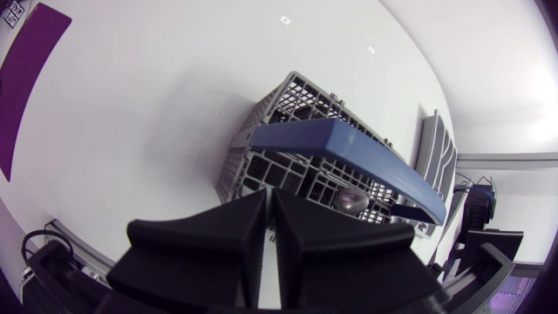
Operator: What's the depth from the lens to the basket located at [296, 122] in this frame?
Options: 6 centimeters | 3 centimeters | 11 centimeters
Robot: 11 centimeters
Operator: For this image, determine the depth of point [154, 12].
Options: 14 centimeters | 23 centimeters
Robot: 23 centimeters
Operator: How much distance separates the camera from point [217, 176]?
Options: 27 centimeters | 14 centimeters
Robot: 27 centimeters
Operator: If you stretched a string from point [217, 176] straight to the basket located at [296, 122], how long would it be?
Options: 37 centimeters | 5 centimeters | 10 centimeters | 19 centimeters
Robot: 19 centimeters
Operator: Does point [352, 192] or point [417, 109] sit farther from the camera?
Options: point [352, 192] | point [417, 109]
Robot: point [417, 109]
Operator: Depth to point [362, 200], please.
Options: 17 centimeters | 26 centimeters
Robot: 17 centimeters
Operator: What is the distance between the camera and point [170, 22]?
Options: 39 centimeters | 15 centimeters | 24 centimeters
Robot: 24 centimeters
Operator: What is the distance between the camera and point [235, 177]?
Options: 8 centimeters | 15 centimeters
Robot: 15 centimeters
